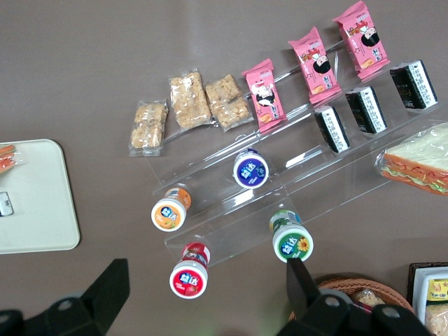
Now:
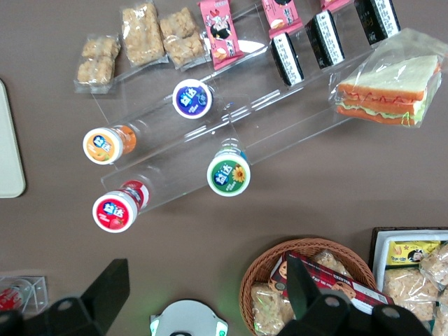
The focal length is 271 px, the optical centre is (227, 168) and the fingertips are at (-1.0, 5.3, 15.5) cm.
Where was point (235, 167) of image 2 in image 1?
[300, 239]
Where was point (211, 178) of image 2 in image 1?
[278, 249]
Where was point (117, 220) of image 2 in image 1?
[192, 287]
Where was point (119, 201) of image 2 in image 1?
[194, 272]
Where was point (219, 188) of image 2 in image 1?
[285, 257]
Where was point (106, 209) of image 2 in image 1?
[182, 279]
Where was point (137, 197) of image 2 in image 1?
[205, 262]
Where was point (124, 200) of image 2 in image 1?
[198, 270]
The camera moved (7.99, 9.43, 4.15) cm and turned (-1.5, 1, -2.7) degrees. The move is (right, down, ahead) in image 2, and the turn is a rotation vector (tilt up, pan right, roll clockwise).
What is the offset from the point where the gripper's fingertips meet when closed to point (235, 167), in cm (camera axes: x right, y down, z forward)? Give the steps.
In image 1: (300, 239)
Lens distortion: small
With the camera's turn undone = (300, 239) rotated by (1.5, -1, 2.7) degrees = (291, 234)
Shift in y = 234 − 167 = 67 px
Pixels from centre = 234 − 168 = 66 px
Depth = (focal length × move down − pixels from centre × move ahead) / shift = (271 × 9.43 − 66 × 4.15) / 67 = (2555.53 − 273.9) / 67 = 2281.63 / 67 = 34.1 cm
Right of the camera = (x − centre x) × depth / focal length = (235 − 227) × 34.1 / 271 = 1.0 cm
Down from the camera = (y − centre y) × depth / focal length = (167 − 168) × 34.1 / 271 = -0.1 cm
Offset = (right, down, depth) − fingertips = (1.0, -0.1, 34.1) − (-1.0, 5.3, 15.5) = (2.0, -5.4, 18.6) cm
Would the fingertips close on that exact spot? no
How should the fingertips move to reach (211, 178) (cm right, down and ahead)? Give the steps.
In image 1: (278, 249)
Lens distortion: small
With the camera's turn undone = (278, 249) rotated by (1.5, -1, 2.7) degrees = (269, 243)
Shift in y = 243 − 178 = 65 px
Pixels from centre = 243 − 168 = 75 px
Depth = (focal length × move down − pixels from centre × move ahead) / shift = (271 × 9.43 − 75 × 4.15) / 65 = (2555.53 − 311.25) / 65 = 2244.28 / 65 = 34.5 cm
Right of the camera = (x − centre x) × depth / focal length = (211 − 227) × 34.5 / 271 = -2.0 cm
Down from the camera = (y − centre y) × depth / focal length = (178 − 168) × 34.5 / 271 = 1.3 cm
Offset = (right, down, depth) − fingertips = (-2.0, 1.3, 34.5) − (-1.0, 5.3, 15.5) = (-1.0, -4.0, 19.0) cm
Would the fingertips close on that exact spot? no
